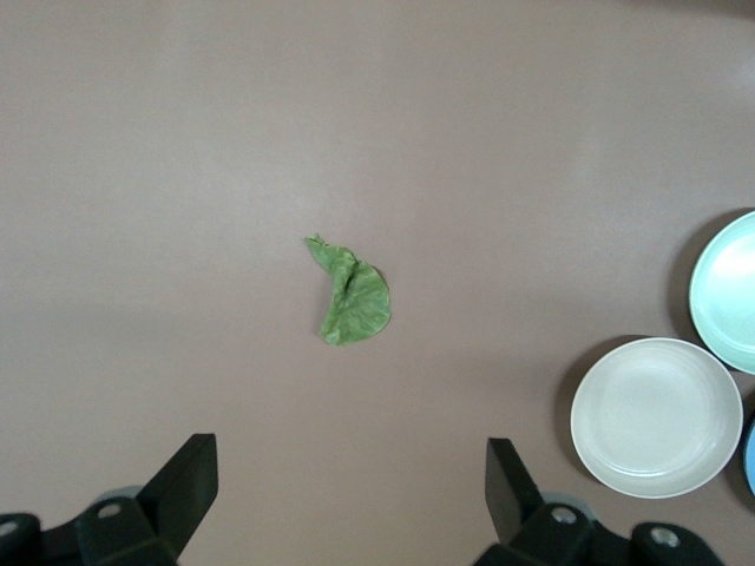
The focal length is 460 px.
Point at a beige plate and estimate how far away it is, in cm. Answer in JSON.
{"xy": [655, 414], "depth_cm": 55.7}
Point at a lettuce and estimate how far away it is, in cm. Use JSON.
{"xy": [353, 301], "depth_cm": 56.7}
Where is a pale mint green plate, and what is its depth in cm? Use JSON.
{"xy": [727, 296], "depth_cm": 53.7}
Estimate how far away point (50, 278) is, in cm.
59.9
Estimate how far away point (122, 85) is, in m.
0.569
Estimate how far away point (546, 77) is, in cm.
53.7
